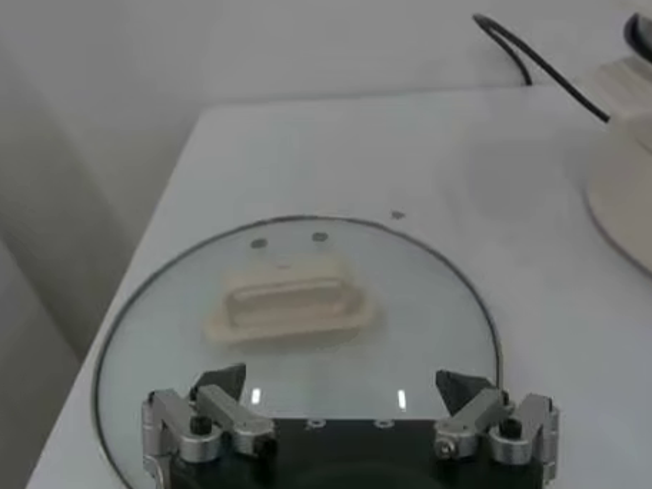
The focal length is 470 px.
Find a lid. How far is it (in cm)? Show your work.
Location: (338, 373)
Endpoints: (93, 405), (467, 280)
Apparent size = √((467 - 93)² + (405 - 280)²) = 394 px
Actual size ≈ 28.7 cm
Distance = focal length · actual size / apparent size = 470 · 28.7 / 394 = 34.2 cm
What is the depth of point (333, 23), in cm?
58.7
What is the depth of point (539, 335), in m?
0.333
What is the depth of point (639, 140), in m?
0.342
